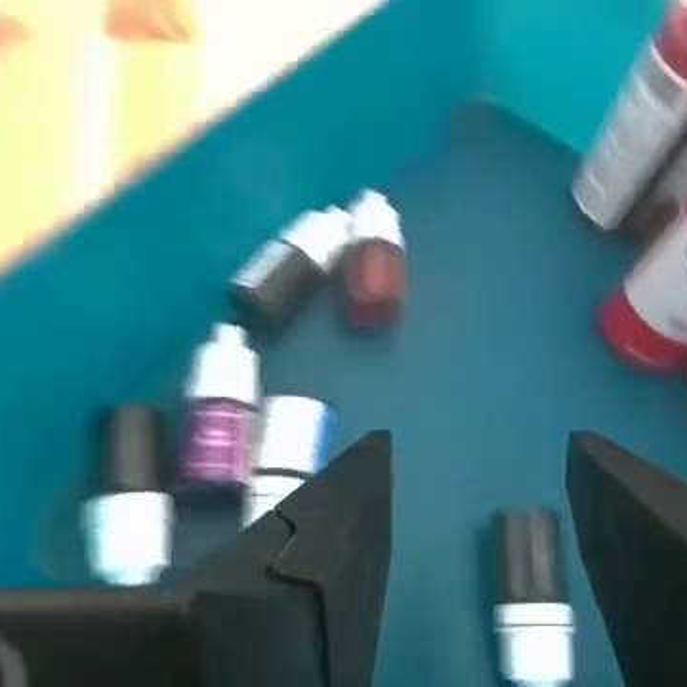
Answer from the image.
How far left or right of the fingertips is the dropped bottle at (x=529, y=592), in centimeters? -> Right 1.6 cm
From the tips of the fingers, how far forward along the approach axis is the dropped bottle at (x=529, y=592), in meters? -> 0.027 m
